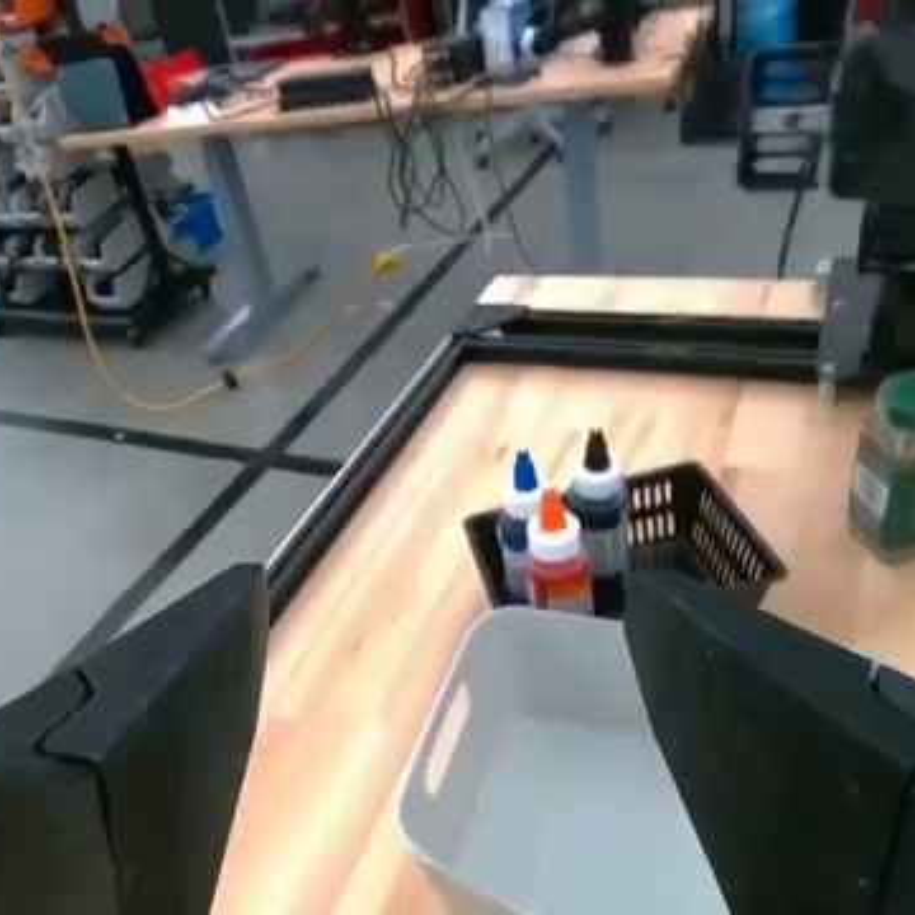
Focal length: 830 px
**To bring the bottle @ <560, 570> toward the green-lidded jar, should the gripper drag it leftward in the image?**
no

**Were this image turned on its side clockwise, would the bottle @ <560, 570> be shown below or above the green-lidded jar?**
above

